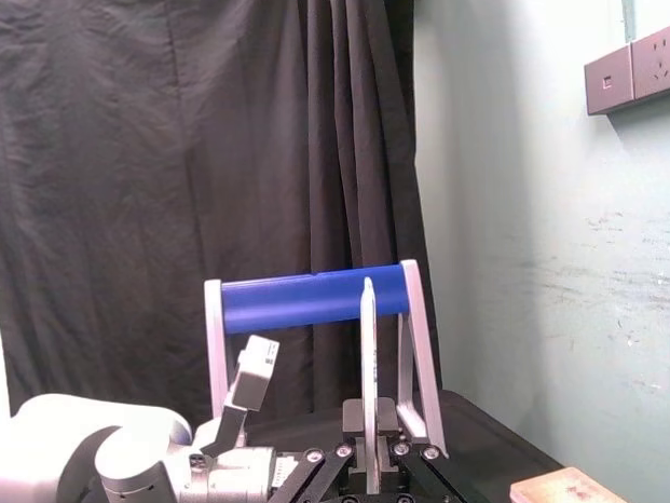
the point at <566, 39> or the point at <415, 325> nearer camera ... point at <415, 325>
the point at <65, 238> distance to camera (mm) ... 1297
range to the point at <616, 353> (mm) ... 755
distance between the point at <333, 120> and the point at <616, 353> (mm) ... 818
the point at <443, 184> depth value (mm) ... 1288
